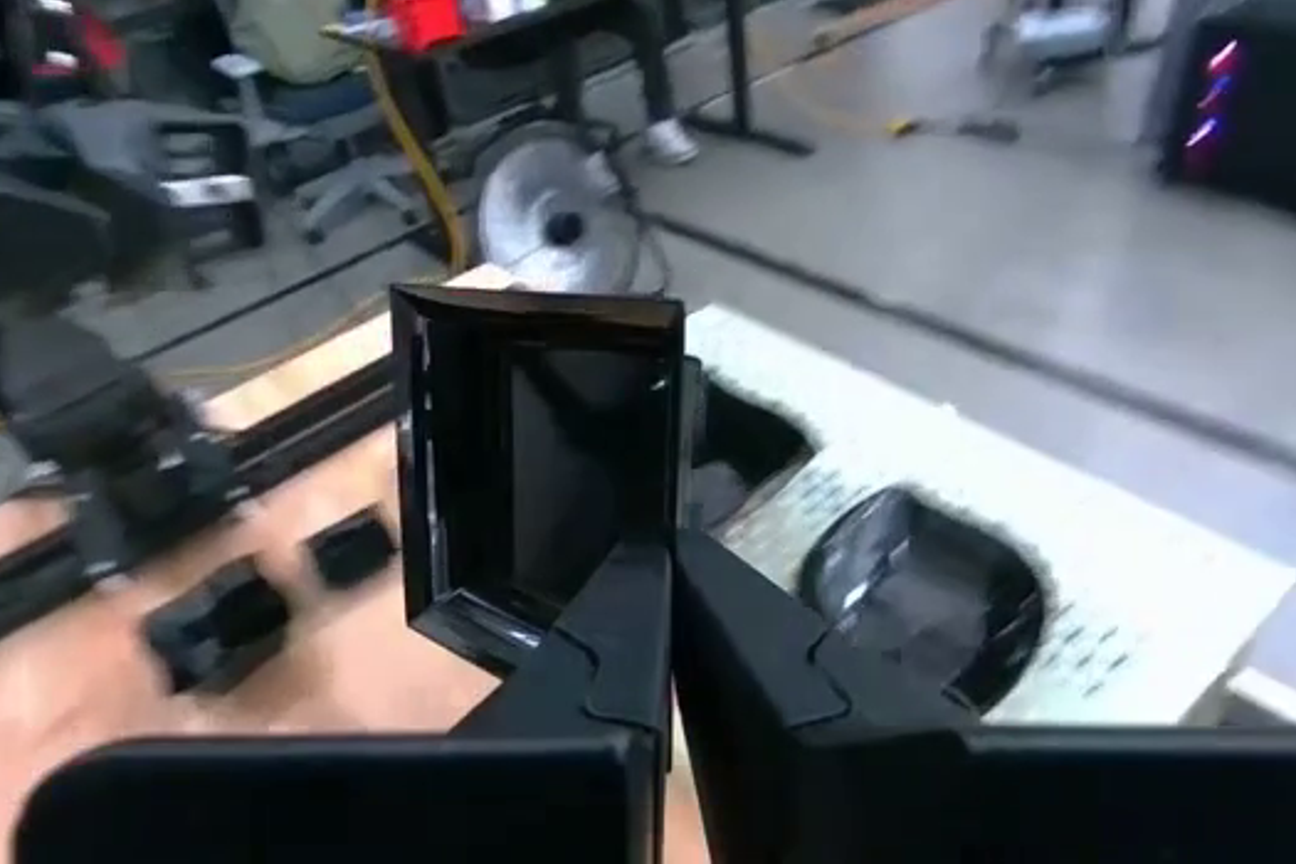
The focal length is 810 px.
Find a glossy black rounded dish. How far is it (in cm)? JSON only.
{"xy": [919, 576], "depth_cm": 31.5}
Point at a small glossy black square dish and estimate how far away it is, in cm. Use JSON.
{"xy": [539, 472], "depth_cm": 13.5}
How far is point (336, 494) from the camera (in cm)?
64.2
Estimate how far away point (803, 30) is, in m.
4.34
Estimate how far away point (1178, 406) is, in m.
1.77
